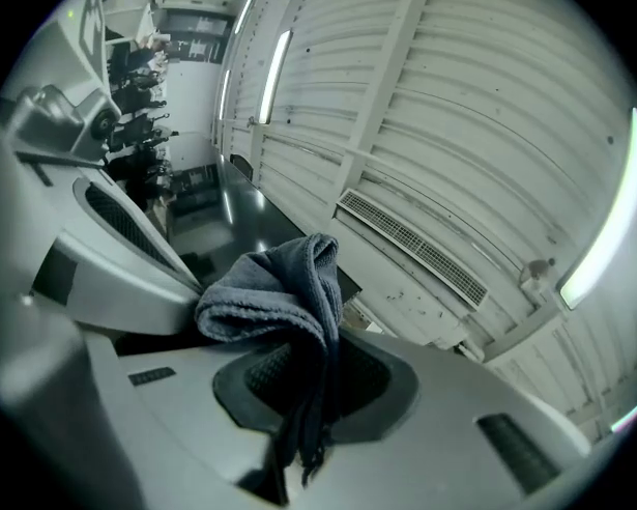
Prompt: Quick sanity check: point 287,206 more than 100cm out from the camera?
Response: Yes.

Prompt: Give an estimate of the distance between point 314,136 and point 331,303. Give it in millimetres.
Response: 1637mm.

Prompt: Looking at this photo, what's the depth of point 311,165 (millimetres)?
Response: 1694mm.

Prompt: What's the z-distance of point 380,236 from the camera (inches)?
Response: 42.7in.

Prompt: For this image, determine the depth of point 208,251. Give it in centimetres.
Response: 13.9cm.

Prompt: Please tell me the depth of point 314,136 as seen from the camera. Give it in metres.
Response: 1.259m.

